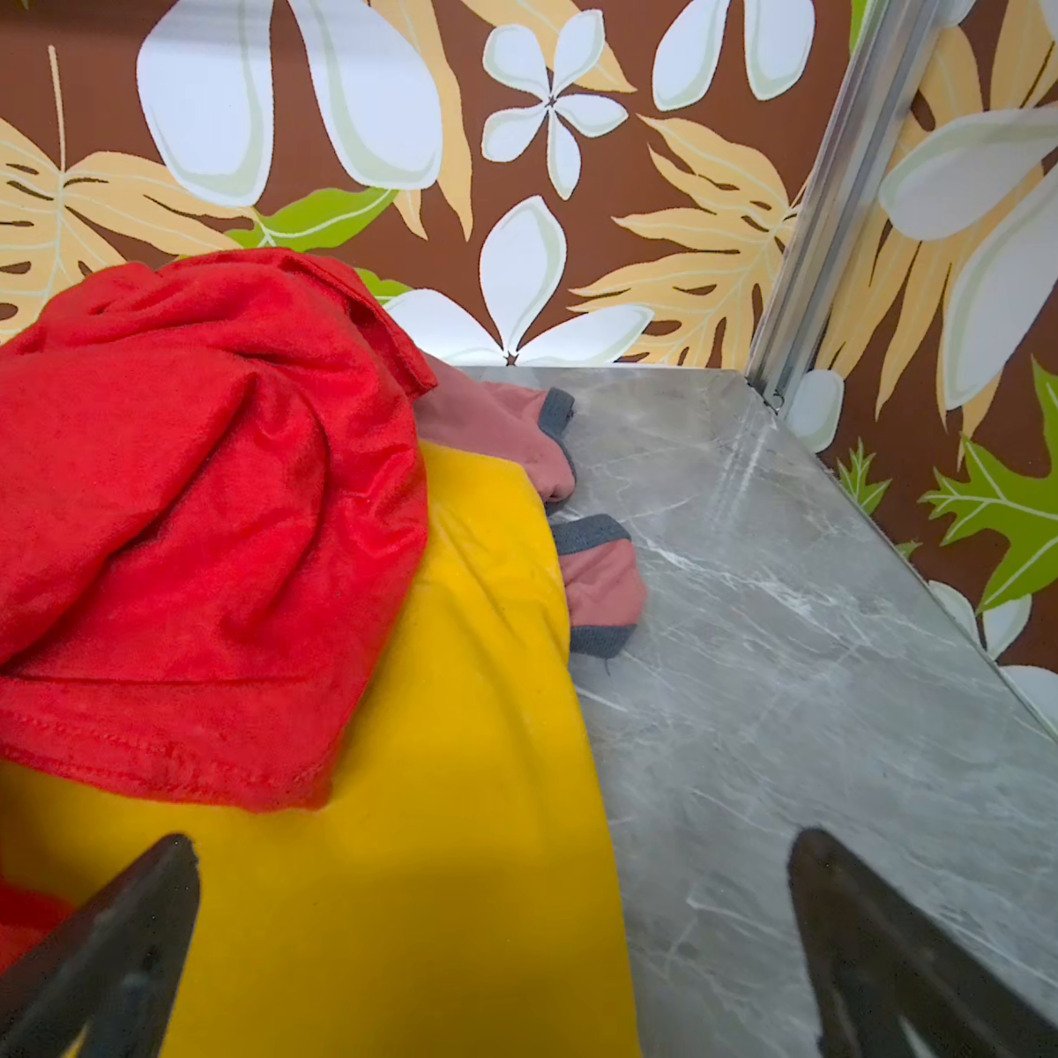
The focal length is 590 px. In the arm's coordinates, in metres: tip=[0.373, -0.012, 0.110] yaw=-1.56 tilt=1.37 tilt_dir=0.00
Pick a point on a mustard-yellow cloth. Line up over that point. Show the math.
Mustard-yellow cloth: at (411, 920)
Spot straight below the gripper: (465, 1022)
Gap right in the image ≈ -0.014 m
Gap up in the image ≈ 0.019 m
Image right, in the arm's axes = (cos(yaw), sin(yaw)) = (cos(-1.56), sin(-1.56)) = (0.011, -1.000)
Image up, in the arm's axes = (-sin(yaw), cos(yaw)) = (1.000, 0.011)
Move = gap right × image right + gap up × image up = -0.014 × (0.011, -1.000) + 0.019 × (1.000, 0.011) = (0.019, 0.014) m
Target = tip + move = (0.373, -0.012) + (0.019, 0.014) = (0.392, 0.002) m
Length of the move = √(0.019² + 0.014²) = 0.024 m
Lined up before moving (within 0.02 m)? 0.024 ≥ 0.02, so no
